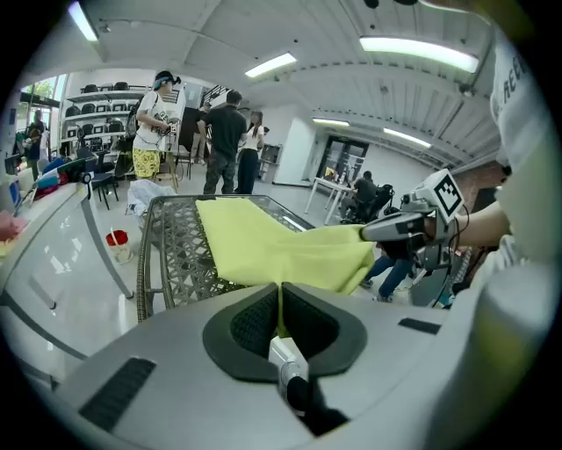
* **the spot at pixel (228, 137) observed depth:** 130.6cm
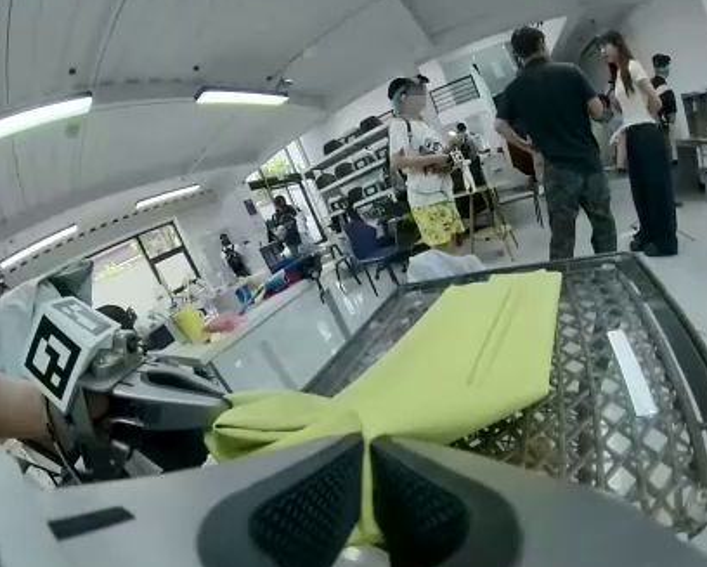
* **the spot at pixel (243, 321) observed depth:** 72.5cm
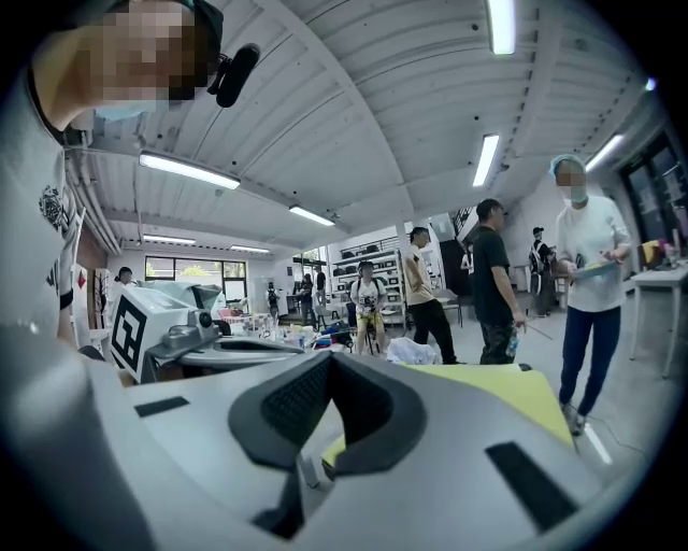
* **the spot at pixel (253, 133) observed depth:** 131.8cm
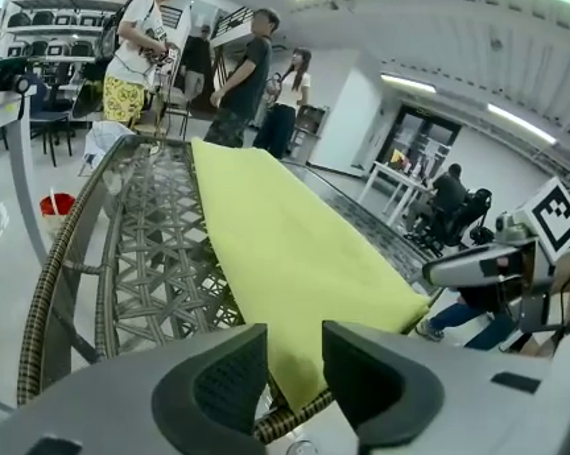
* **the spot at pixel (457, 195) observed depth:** 194.8cm
